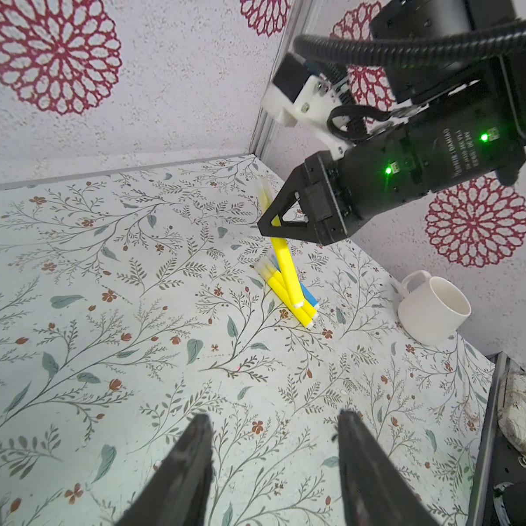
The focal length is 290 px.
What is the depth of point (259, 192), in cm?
64.8
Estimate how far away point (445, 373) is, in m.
0.51
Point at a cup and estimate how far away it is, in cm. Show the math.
Pixel: (433, 311)
Opposite edges: (402, 280), (454, 331)
Size in the image = √((454 − 402)² + (331 − 280)²) = 73 px
Real size ≈ 13.3 cm
Distance from the camera = focal length × real size ÷ size in the image = 290 × 13.3 ÷ 73 = 52.8 cm
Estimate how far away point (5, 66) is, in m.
0.37
